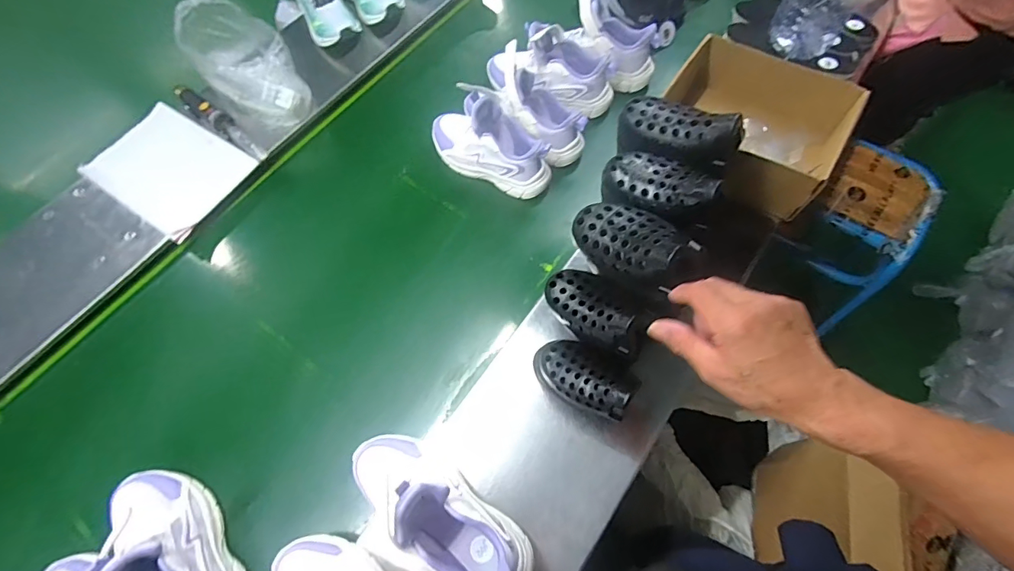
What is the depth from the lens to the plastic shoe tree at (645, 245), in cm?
48.8
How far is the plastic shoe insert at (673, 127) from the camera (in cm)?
59.0
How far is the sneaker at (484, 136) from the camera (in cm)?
75.7
